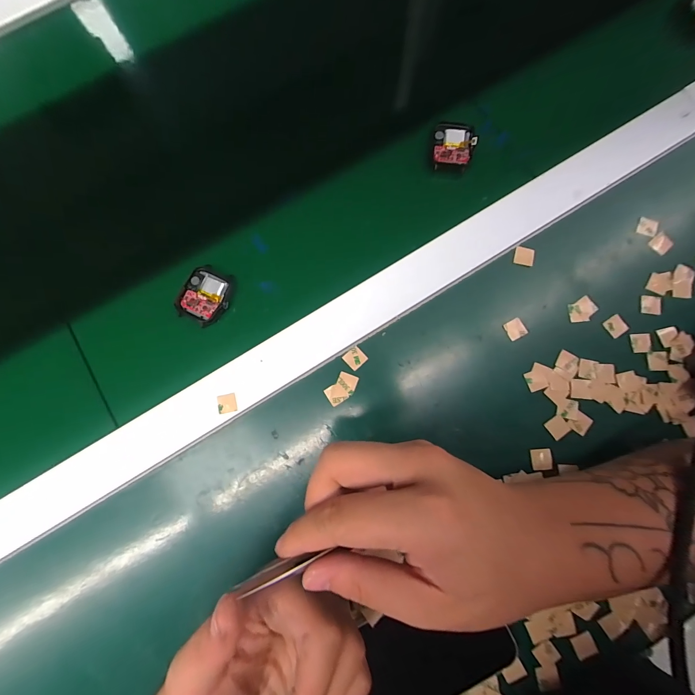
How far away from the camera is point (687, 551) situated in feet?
0.553

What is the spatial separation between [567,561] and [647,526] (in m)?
0.050

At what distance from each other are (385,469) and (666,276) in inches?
12.49

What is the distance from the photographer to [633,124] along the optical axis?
301 mm

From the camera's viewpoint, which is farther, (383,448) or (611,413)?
(611,413)

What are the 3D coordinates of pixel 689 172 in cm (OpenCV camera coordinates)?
(35.1, -17.9, 33.8)

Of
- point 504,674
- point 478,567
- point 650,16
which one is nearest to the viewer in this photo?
point 478,567

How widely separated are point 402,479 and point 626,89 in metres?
0.412

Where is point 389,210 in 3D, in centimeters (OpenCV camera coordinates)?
(3.8, -12.5, 30.0)

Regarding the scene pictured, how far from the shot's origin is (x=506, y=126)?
29.9 centimetres

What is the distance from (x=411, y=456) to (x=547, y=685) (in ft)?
0.768

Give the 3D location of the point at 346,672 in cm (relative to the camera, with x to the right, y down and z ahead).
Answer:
(-0.1, 15.9, 16.1)

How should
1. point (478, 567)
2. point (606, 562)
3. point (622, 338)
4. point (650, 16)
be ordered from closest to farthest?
point (478, 567), point (606, 562), point (622, 338), point (650, 16)

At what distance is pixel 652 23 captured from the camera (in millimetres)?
316

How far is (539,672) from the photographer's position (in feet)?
0.777

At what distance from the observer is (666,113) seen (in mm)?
296

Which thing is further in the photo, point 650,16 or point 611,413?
point 650,16

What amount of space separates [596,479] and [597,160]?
28.3 centimetres

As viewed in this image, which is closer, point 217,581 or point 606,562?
point 606,562

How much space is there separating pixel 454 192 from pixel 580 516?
0.827ft

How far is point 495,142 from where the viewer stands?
0.963ft

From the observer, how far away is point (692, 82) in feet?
0.985

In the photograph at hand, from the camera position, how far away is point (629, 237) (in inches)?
11.78
